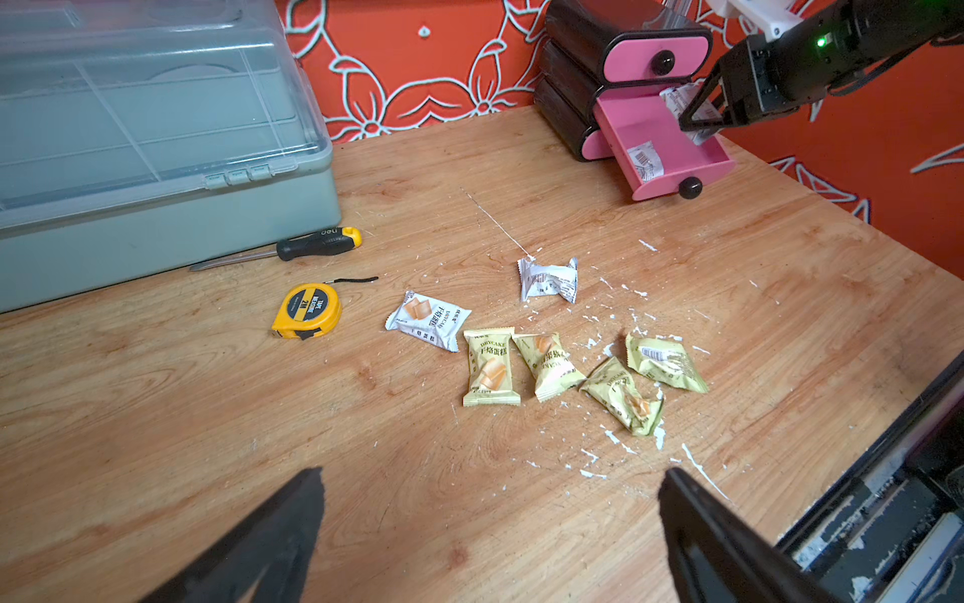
From the camera's view, which way would the yellow tape measure have to be slid to move it away from the gripper, right or left? Answer in JSON. -> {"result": "left"}
Should the operator aim the camera further left or right to push the yellow tape measure out of the frame sooner? Answer in JSON. -> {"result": "right"}
